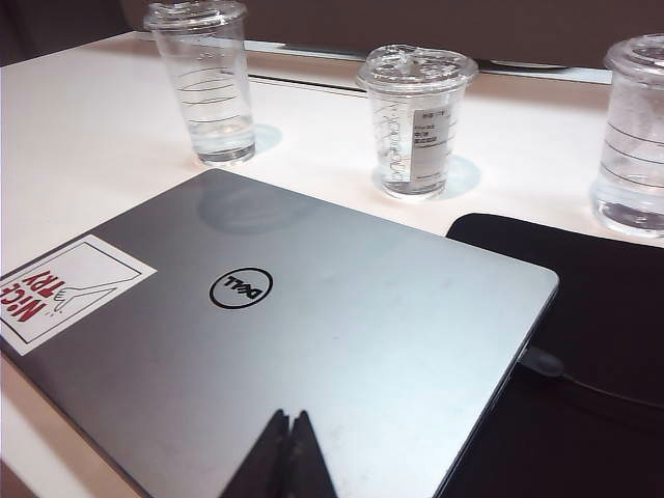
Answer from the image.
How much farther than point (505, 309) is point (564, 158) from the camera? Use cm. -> 19.6 cm
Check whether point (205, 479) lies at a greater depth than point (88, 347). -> Nope
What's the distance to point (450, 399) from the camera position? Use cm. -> 21.9 cm
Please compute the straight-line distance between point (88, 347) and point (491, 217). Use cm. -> 29.4 cm
